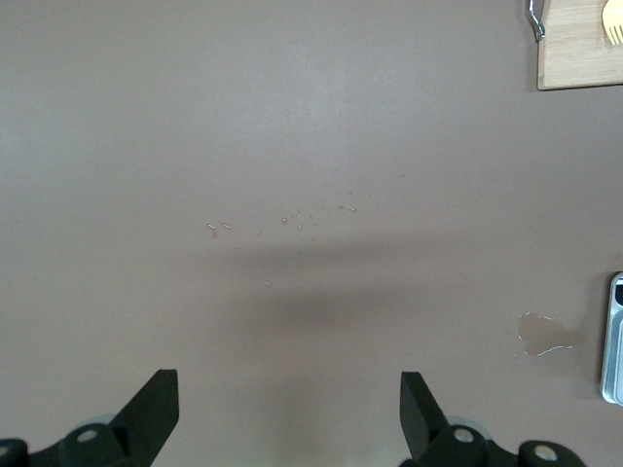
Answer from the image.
> I need to know: is the surface at (536, 368) over 900 mm from the camera? (Y/N)
N
> Depth to the surface at (590, 328), please. Answer in mm.
~553 mm
> distance from camera to the surface at (152, 29) in mm?
~498 mm
> Camera-to-surface at (263, 387) range in mm?
~593 mm
> Checking: how far is the surface at (590, 328) from the surface at (256, 188) in mm?
~531 mm
> What's the z-distance of the surface at (309, 240) from the camera in mm?
~545 mm
